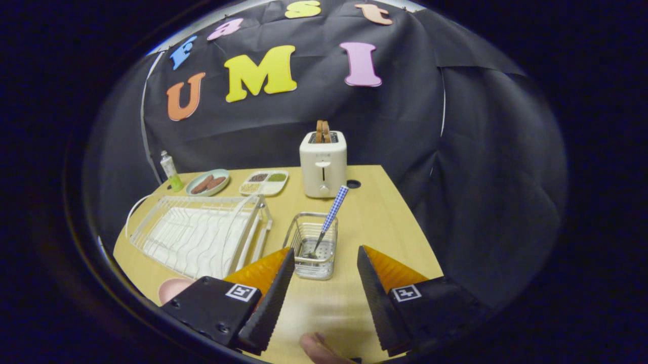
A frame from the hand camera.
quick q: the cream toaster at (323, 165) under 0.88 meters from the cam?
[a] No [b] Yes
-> [b] Yes
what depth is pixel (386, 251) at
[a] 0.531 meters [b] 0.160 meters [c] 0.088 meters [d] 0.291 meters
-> [d] 0.291 meters
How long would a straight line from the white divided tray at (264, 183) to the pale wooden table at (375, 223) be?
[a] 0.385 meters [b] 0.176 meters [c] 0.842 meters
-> [a] 0.385 meters
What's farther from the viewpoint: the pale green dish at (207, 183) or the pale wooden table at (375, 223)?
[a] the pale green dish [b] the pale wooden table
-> [a] the pale green dish
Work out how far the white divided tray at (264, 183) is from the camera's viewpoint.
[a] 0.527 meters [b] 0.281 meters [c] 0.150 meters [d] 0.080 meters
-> [a] 0.527 meters
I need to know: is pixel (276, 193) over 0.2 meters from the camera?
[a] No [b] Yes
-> [b] Yes
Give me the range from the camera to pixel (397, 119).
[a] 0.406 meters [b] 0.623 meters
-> [b] 0.623 meters
